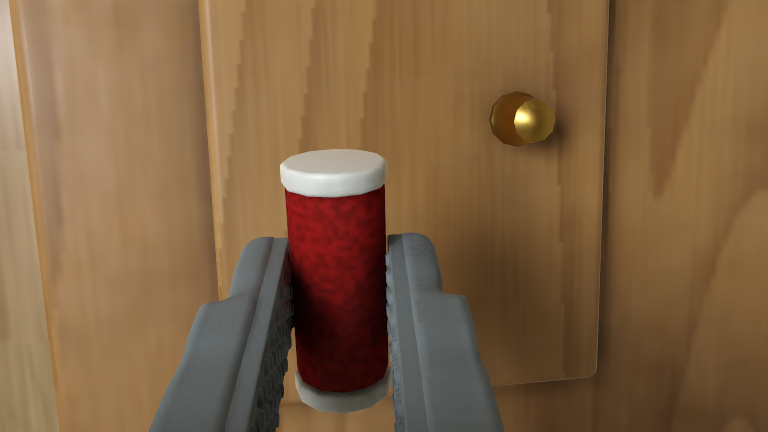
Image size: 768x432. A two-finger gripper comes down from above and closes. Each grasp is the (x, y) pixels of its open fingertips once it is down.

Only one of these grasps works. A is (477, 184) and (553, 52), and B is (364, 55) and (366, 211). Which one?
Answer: A

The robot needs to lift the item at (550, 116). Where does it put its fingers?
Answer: [[509, 173], [524, 63]]

